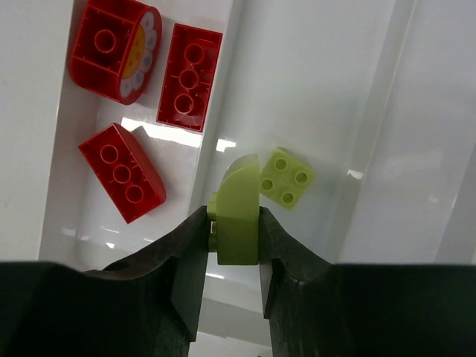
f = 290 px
range to the square yellow-green brick near (288, 178) - 19.1 centimetres
forward distance from the fingertips along the approach axis to the divider near (212, 111) - 6.8 centimetres
range to the rounded yellow-green brick near (238, 204) - 13.1 centimetres
the square yellow-green brick near (288, 178) side-to-side offset from the gripper axis - right by 3.4 centimetres
the divider near (212, 111) left-right relation to gripper - left
